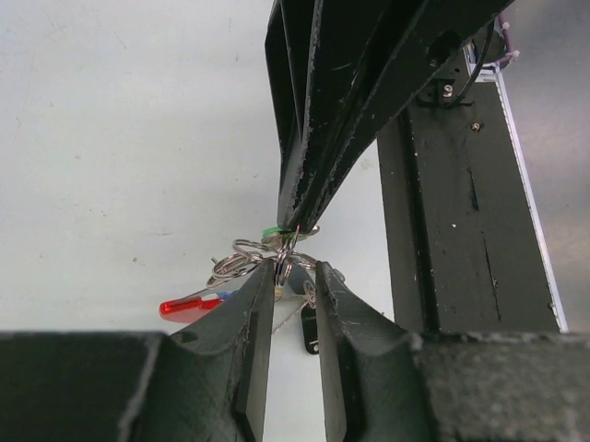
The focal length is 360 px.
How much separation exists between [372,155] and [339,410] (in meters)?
0.35

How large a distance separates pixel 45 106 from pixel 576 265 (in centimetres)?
59.6

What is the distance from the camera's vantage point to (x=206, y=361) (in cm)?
4.5

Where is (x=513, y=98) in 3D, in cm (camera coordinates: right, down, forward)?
(26.3, -15.3, 43.6)

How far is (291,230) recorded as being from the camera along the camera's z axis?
148 millimetres

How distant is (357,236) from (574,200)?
0.25 m

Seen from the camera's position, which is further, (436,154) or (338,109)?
(436,154)

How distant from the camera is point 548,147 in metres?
0.41

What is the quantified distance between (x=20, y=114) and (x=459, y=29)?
0.47m

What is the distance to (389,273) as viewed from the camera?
355 mm

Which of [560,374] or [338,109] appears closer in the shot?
[560,374]

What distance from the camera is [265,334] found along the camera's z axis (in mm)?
110

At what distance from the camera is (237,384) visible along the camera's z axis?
64 mm

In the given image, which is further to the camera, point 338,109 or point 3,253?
point 3,253

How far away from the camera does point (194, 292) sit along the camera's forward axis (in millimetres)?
338

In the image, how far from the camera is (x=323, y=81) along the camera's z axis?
0.342 ft

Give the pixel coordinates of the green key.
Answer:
(274, 231)

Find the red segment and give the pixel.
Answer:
(189,307)

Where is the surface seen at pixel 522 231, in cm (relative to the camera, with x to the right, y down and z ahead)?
(23.3, 0.8, 37.2)
